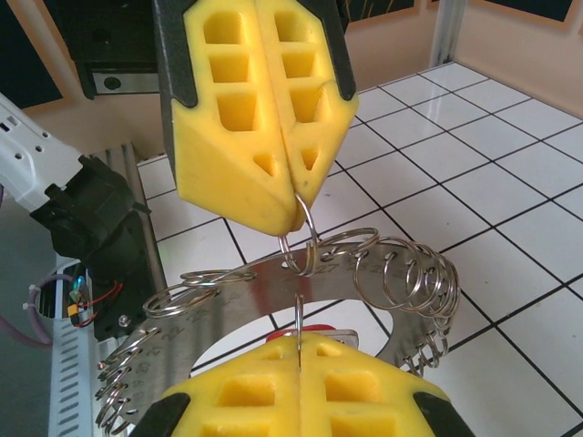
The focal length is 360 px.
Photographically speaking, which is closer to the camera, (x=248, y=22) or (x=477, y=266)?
(x=248, y=22)

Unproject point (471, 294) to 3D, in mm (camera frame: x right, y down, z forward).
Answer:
(197, 79, 392)

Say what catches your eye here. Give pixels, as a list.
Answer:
- key (342, 336)
- keyring (273, 296)

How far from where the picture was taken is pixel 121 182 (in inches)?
15.45

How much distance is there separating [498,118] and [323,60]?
0.64 m

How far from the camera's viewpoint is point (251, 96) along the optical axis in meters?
0.09

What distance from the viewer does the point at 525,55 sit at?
2.247ft

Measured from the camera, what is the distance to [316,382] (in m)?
0.07

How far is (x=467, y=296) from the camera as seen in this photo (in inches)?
15.41

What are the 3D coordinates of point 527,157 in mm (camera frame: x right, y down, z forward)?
(360, -99, 542)

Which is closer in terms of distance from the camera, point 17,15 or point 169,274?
point 169,274

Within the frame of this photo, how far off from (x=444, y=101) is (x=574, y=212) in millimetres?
318

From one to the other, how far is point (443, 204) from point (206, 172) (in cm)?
46.1

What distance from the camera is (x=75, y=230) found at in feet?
1.15

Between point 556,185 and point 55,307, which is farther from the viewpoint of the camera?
point 556,185

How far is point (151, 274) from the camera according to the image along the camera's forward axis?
45.0 cm

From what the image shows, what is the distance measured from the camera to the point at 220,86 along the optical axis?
0.09 metres

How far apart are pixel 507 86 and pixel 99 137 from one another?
2.592ft
